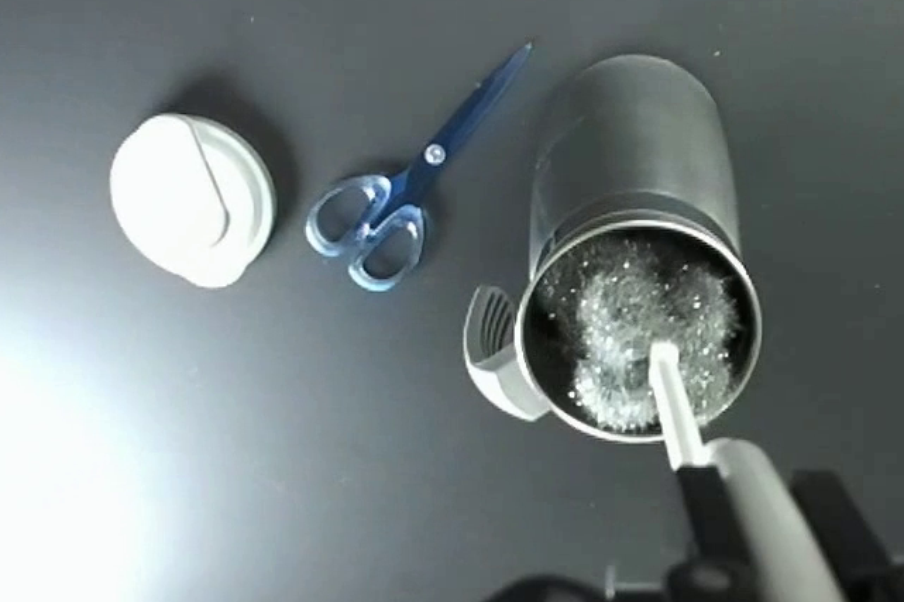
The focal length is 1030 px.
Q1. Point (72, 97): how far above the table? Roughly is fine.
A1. Approximately 0 inches

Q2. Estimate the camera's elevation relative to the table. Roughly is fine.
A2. Approximately 22 inches

